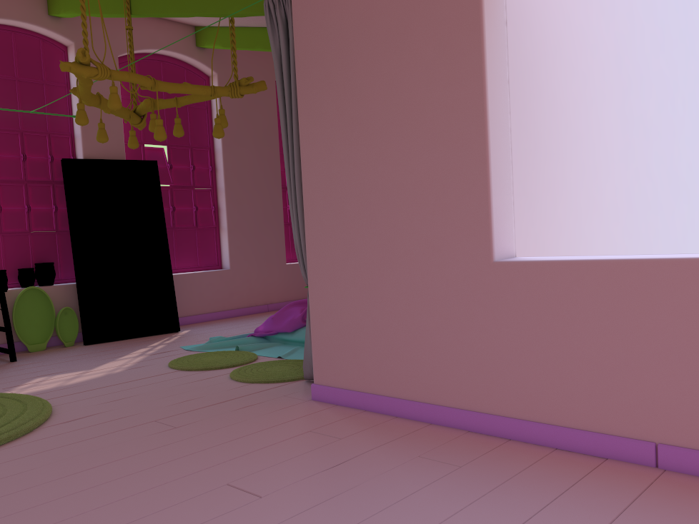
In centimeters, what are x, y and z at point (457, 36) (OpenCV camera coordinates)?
(56, -119, 334)

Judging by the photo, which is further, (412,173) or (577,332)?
(412,173)

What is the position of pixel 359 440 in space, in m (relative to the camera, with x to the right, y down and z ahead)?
(0.05, 0.96, 3.37)

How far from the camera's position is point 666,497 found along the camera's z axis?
8.11 feet

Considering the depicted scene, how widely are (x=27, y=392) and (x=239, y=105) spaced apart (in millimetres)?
5620

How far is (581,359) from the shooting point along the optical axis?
9.82 feet

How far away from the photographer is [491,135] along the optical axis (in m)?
3.28

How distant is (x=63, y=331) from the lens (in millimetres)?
7365

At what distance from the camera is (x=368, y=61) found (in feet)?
12.4

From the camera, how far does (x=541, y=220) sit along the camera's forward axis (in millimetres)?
3843

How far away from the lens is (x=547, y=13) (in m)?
3.92

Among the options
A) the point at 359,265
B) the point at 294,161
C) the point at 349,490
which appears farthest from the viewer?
the point at 294,161

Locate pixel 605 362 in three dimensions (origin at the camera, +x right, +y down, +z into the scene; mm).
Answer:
(1184, 464, 2915)

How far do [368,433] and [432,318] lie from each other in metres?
0.73

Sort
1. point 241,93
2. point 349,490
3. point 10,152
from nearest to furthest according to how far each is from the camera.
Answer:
point 349,490, point 241,93, point 10,152

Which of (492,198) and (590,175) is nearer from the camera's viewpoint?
(492,198)

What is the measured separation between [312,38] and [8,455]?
3033mm

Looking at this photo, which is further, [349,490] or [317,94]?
[317,94]

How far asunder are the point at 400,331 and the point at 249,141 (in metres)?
6.50

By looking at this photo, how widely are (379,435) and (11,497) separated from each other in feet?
5.90

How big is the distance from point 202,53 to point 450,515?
8017 millimetres

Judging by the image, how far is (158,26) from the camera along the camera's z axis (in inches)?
334

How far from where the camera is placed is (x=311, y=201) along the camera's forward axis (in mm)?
4173
